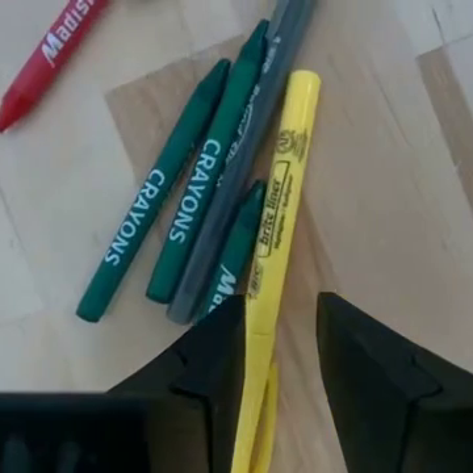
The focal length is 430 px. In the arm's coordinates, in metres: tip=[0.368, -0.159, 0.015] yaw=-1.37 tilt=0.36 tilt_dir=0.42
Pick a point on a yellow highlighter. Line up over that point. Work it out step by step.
Yellow highlighter: pixel (268, 224)
Where the gripper would land: (283, 307)
Offset right in the image ≈ -0.004 m
Offset up in the image ≈ 0.024 m
Image right, in the arm's axes = (cos(yaw), sin(yaw)) = (cos(-1.37), sin(-1.37)) = (0.199, -0.980)
Image up, in the arm's axes = (-sin(yaw), cos(yaw)) = (0.980, 0.199)
Move = offset right × image right + offset up × image up = -0.004 × (0.199, -0.980) + 0.024 × (0.980, 0.199) = (0.023, 0.009) m
Goal = tip + move = (0.368, -0.159) + (0.023, 0.009) = (0.391, -0.150) m
Length of the move = √(0.023² + 0.009²) = 0.025 m
Lined up before moving (within 0.02 m)? 0.025 ≥ 0.02, so no
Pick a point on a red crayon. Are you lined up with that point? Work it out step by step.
Red crayon: pixel (45, 59)
Where the gripper would land: (283, 307)
Offset right in the image ≈ -0.072 m
Offset up in the image ≈ 0.074 m
Image right, in the arm's axes = (cos(yaw), sin(yaw)) = (cos(-1.37), sin(-1.37)) = (0.199, -0.980)
Image up, in the arm's axes = (-sin(yaw), cos(yaw)) = (0.980, 0.199)
Move = offset right × image right + offset up × image up = -0.072 × (0.199, -0.980) + 0.074 × (0.980, 0.199) = (0.058, 0.085) m
Goal = tip + move = (0.368, -0.159) + (0.058, 0.085) = (0.426, -0.074) m
Length of the move = √(0.058² + 0.085²) = 0.103 m
Lined up (within 0.02 m)? 0.103 ≥ 0.02, so no
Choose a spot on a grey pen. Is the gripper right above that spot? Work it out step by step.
Grey pen: pixel (242, 171)
Where the gripper would land: (283, 307)
Offset right in the image ≈ -0.012 m
Offset up in the image ≈ 0.039 m
Image right, in the arm's axes = (cos(yaw), sin(yaw)) = (cos(-1.37), sin(-1.37)) = (0.199, -0.980)
Image up, in the arm's axes = (-sin(yaw), cos(yaw)) = (0.980, 0.199)
Move = offset right × image right + offset up × image up = -0.012 × (0.199, -0.980) + 0.039 × (0.980, 0.199) = (0.036, 0.020) m
Goal = tip + move = (0.368, -0.159) + (0.036, 0.020) = (0.404, -0.139) m
Length of the move = √(0.036² + 0.020²) = 0.041 m
Lined up (within 0.02 m)? 0.041 ≥ 0.02, so no
